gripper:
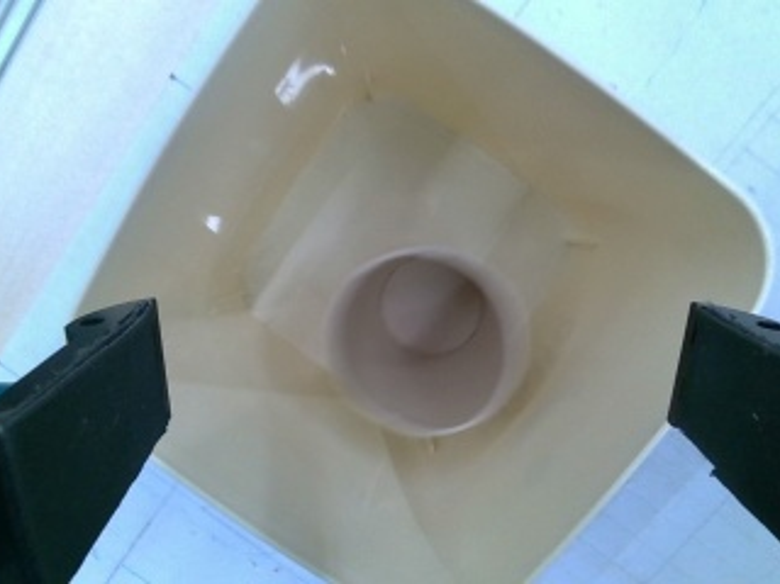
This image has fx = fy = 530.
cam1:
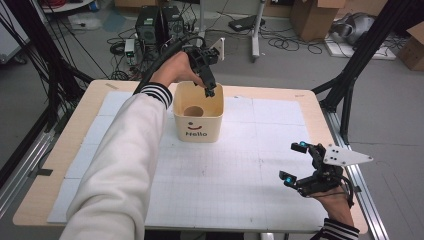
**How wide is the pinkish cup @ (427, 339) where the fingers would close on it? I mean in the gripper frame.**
0.11 metres

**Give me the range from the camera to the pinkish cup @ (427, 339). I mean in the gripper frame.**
0.29 metres

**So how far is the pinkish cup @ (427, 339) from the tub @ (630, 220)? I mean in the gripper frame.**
0.12 metres

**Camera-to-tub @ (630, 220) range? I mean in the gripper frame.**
0.20 metres

